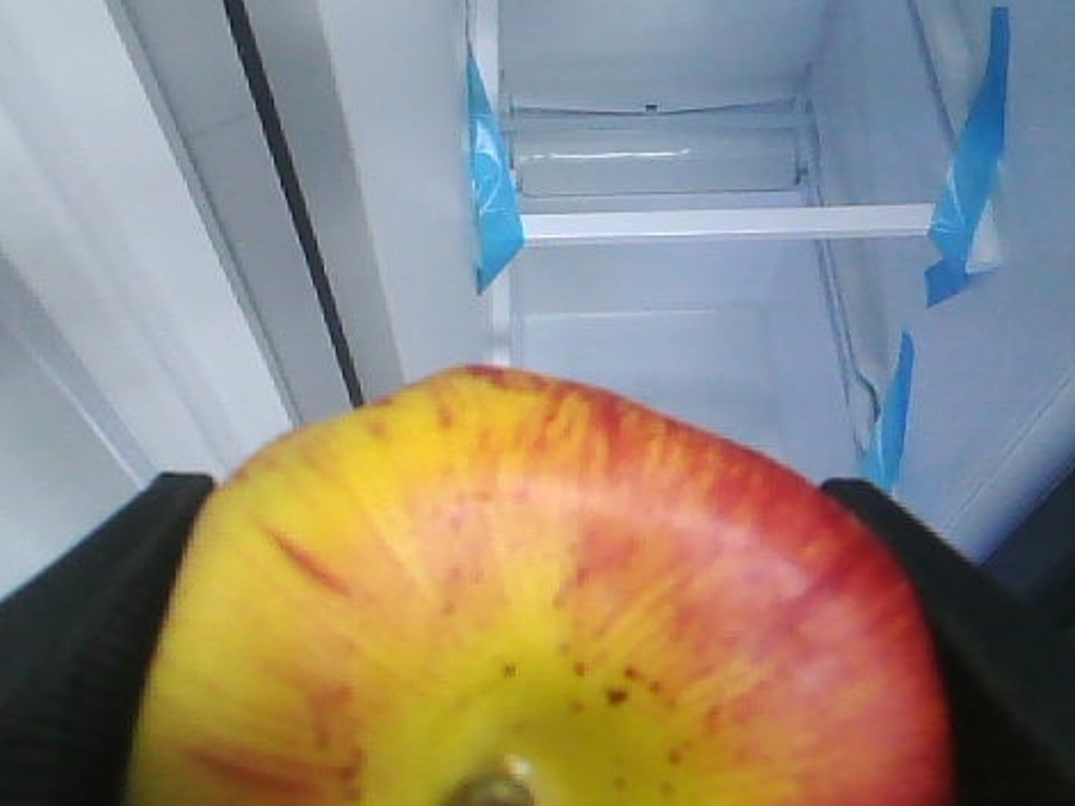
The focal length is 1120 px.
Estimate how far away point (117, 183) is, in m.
0.228
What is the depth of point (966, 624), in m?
0.088
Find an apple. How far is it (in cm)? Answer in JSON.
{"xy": [500, 615], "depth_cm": 8.2}
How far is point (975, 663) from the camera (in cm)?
8.2
